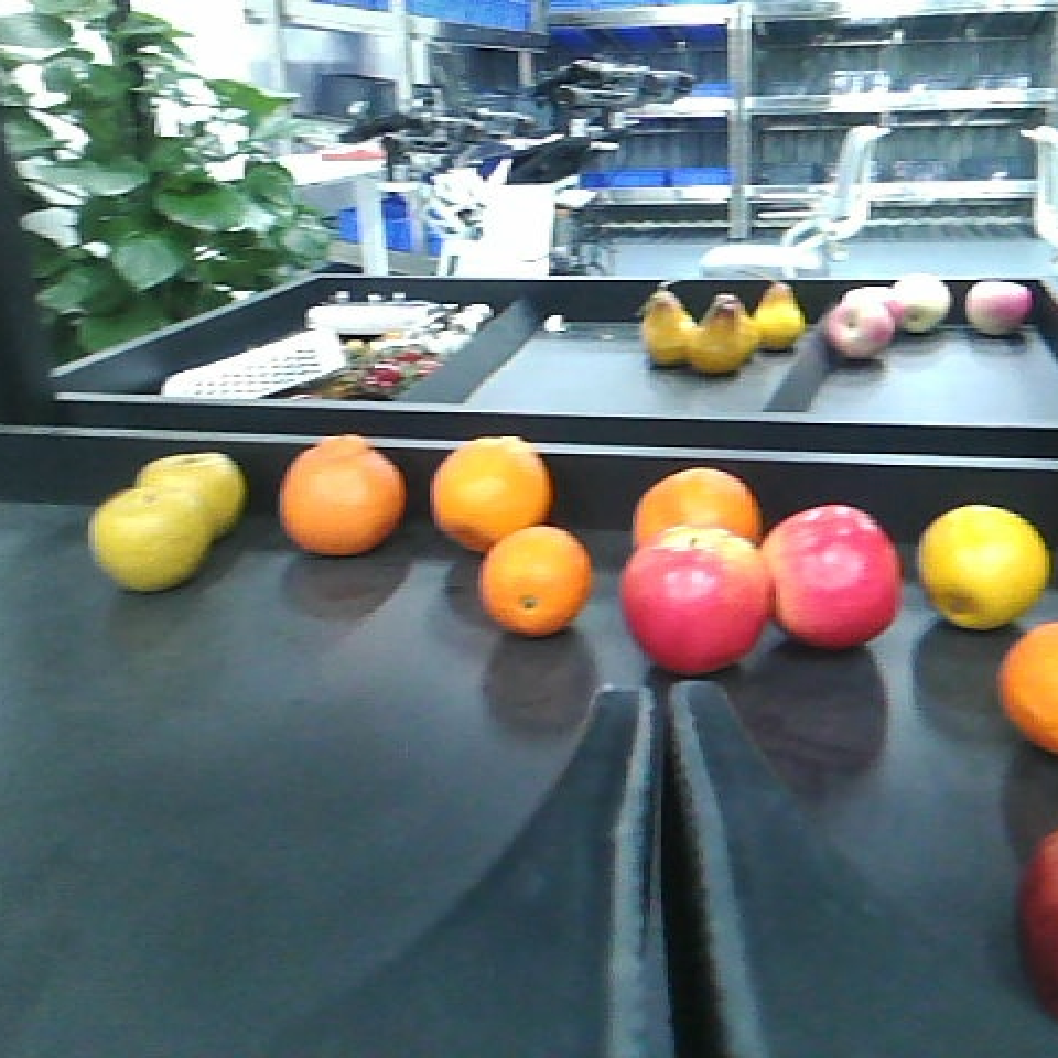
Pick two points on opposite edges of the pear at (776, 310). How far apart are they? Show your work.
Physical size ~ 8.9 cm
Opposite edges: (769, 285), (787, 346)
Apparent size = sqrt((787 - 769)**2 + (346 - 285)**2) = 64 px
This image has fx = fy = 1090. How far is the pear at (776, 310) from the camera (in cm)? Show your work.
Depth = focal length * physical size / apparent size = 1090 * 8.9 / 64 = 151.6 cm
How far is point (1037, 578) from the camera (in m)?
0.72
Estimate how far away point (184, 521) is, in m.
0.84
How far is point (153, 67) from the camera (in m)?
2.45
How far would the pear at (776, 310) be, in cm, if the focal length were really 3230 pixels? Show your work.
Depth = focal length * physical size / apparent size = 3230 * 8.9 / 64 = 449.2 cm
